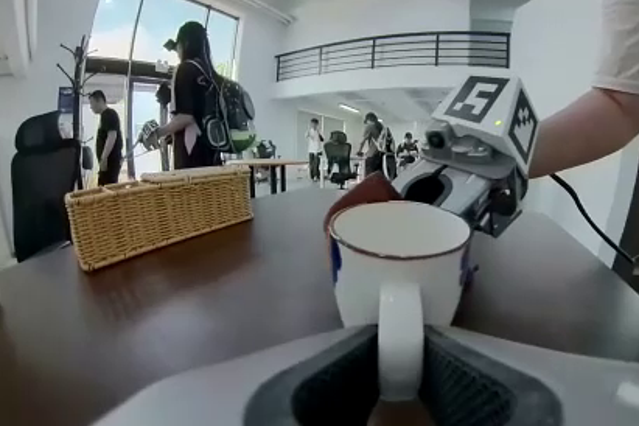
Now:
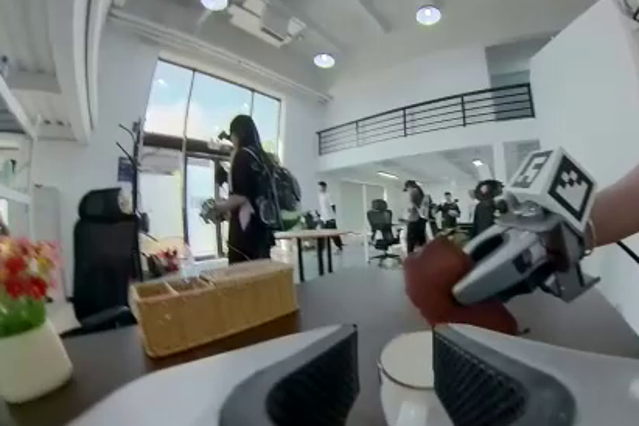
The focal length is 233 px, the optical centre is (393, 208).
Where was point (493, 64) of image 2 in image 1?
[476, 7]
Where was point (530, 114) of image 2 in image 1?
[505, 64]
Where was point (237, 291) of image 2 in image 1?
[183, 191]
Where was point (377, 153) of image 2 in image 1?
[339, 83]
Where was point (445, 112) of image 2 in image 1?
[417, 48]
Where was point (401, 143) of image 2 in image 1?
[367, 75]
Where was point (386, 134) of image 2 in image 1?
[351, 64]
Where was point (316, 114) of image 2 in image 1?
[277, 36]
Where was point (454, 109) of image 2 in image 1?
[428, 46]
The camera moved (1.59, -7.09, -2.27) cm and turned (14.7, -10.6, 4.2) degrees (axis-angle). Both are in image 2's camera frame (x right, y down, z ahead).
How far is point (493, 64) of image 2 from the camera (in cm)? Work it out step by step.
Same point in image 1: (476, 7)
Lens distortion: too large to triangulate
Estimated depth: about 457.0 cm
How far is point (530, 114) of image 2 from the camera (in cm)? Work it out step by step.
Same point in image 1: (505, 64)
Lens distortion: too large to triangulate
Estimated depth: about 425.6 cm
